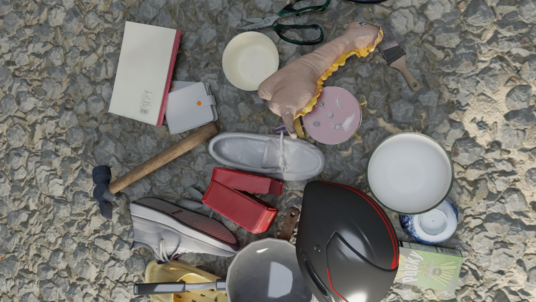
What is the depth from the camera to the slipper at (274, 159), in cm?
79.7
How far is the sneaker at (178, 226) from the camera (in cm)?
83.5
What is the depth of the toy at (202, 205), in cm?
84.5
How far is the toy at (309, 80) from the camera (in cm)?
70.8
